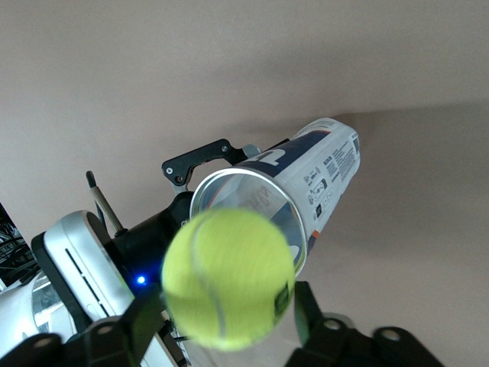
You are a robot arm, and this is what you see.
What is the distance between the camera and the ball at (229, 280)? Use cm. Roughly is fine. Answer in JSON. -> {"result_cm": 13}
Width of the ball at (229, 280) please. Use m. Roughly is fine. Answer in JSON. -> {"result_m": 0.06}
